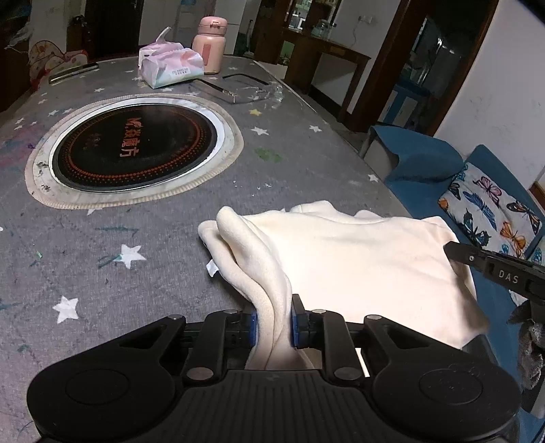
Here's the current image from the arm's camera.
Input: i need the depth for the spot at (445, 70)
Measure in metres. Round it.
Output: around 2.2 m
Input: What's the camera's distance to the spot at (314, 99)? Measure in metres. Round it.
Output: around 2.6 m
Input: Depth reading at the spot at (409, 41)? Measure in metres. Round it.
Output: around 1.5 m
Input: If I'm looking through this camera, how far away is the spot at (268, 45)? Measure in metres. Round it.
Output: around 3.1 m
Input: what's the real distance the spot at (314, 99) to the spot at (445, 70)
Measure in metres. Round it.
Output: around 1.9 m
